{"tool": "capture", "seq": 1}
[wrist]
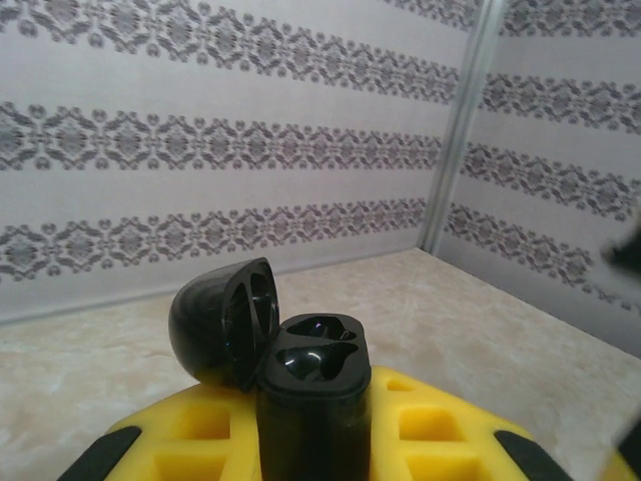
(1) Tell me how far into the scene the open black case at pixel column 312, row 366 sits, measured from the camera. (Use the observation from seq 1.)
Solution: 3.2 in
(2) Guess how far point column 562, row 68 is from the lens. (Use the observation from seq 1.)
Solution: 26.3 in
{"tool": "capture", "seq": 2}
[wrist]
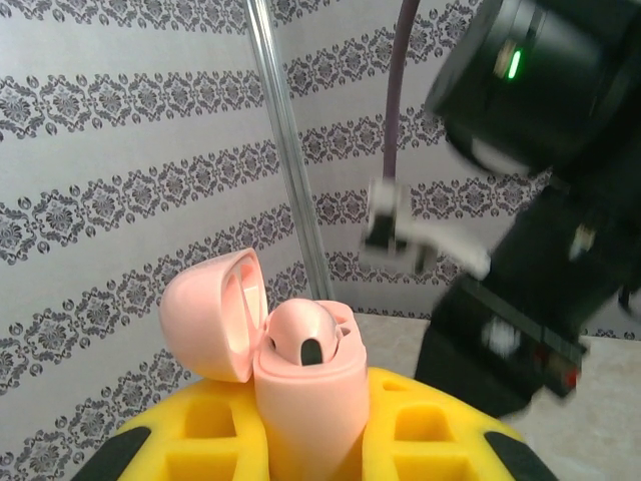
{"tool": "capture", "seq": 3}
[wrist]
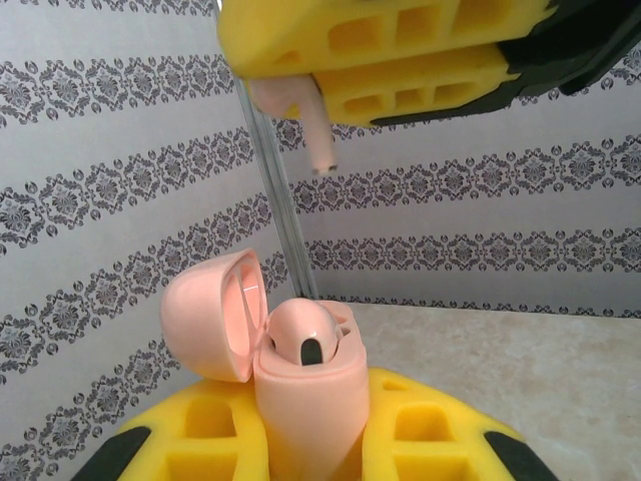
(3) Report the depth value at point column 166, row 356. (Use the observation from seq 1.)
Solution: 17.1 in
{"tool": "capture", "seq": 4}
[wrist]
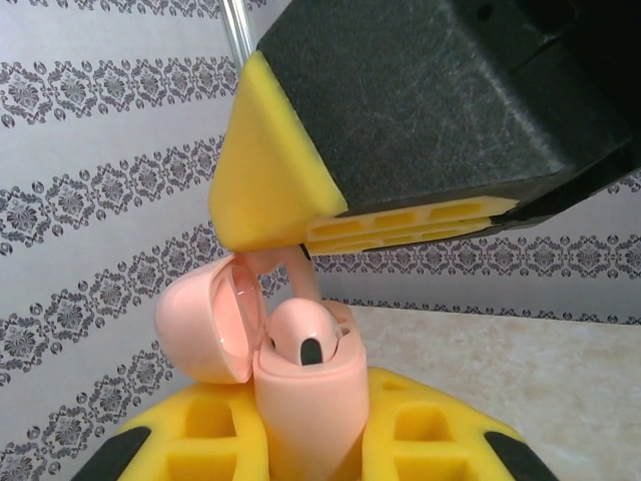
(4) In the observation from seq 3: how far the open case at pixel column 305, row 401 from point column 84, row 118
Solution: 23.2 in
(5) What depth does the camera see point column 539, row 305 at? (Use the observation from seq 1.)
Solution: 29.3 in
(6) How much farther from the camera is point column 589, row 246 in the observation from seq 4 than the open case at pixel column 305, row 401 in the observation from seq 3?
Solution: 20.7 in
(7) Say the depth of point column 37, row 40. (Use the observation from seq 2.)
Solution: 18.7 in
